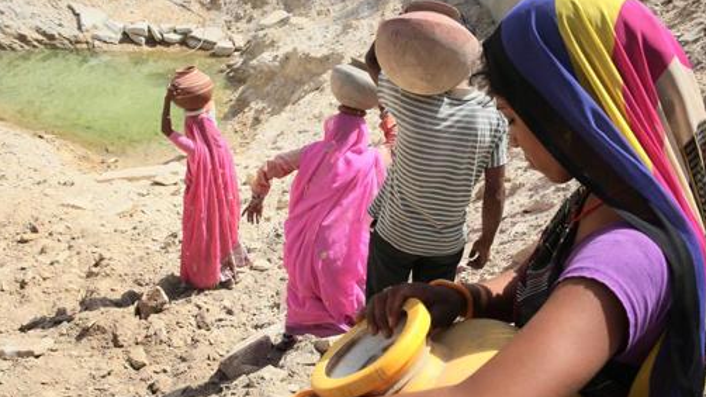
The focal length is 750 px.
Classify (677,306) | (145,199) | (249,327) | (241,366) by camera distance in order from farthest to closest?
(145,199), (249,327), (241,366), (677,306)

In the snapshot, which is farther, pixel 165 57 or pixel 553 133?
pixel 165 57

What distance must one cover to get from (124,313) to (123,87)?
25.6ft

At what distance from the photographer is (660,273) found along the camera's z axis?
1135 millimetres

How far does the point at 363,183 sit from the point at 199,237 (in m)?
1.73

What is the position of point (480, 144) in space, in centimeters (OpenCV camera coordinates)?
(49, -21, 290)

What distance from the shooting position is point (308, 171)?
12.6 ft

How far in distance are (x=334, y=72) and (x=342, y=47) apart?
24.0 feet

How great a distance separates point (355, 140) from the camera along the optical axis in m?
3.75

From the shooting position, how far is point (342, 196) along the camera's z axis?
3.82 meters

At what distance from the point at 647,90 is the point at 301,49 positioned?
1011 centimetres

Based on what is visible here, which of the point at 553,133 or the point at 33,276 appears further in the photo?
the point at 33,276

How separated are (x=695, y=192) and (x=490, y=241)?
1948 millimetres

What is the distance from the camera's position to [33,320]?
5107mm

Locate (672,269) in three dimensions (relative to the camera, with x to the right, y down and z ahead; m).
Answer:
(0.49, 0.11, 1.14)

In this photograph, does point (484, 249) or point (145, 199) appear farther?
point (145, 199)

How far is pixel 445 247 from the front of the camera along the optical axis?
3.09 meters

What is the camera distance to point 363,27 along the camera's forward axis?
1118 cm

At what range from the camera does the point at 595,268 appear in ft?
3.65

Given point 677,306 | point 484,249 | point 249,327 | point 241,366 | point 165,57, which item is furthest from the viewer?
point 165,57

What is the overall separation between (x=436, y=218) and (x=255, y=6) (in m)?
11.7

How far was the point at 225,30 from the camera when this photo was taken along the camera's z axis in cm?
1387

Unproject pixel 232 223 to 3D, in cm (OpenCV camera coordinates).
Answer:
(-85, 17, 531)
